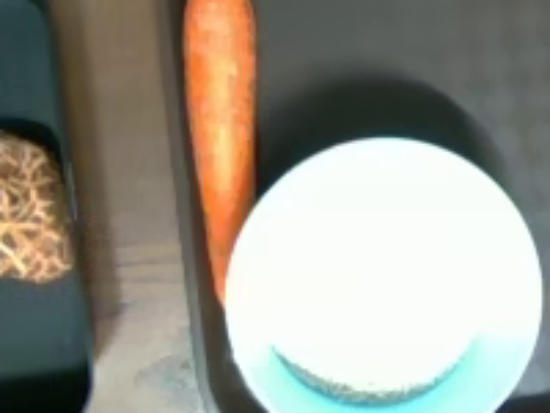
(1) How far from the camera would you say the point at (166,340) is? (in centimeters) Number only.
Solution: 39.1
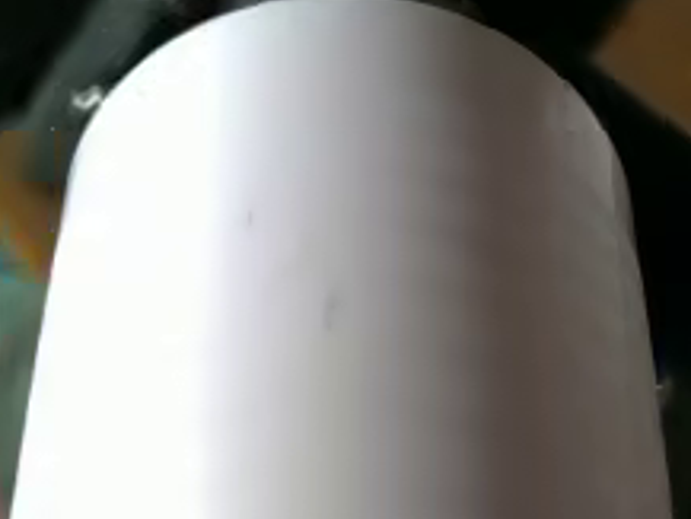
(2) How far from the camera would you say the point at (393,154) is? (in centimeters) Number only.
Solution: 9.3
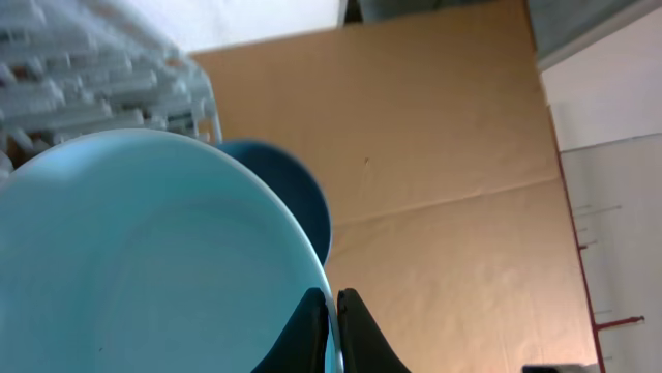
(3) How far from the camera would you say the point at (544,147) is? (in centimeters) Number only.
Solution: 70.8
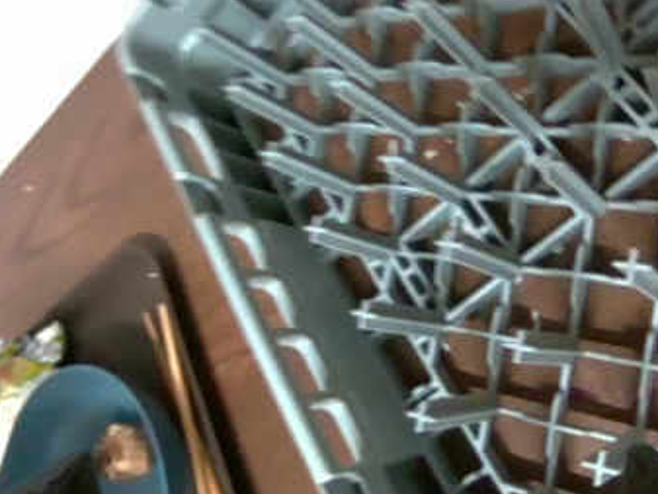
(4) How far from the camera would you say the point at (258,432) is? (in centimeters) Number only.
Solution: 43.5
